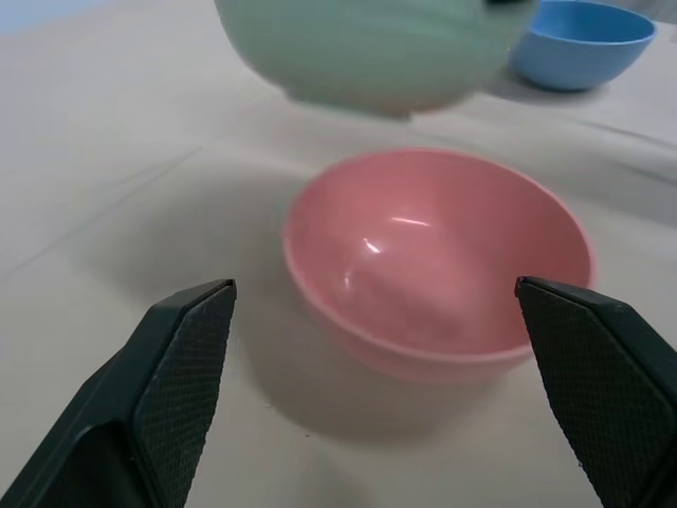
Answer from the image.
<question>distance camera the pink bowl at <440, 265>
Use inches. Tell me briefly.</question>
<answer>Around 10 inches.</answer>
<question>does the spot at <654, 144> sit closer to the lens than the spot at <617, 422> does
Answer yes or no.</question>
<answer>No</answer>
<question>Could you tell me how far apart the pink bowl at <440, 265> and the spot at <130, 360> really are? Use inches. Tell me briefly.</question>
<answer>~8 inches</answer>
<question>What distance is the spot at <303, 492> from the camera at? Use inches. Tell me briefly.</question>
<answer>6 inches or so.</answer>
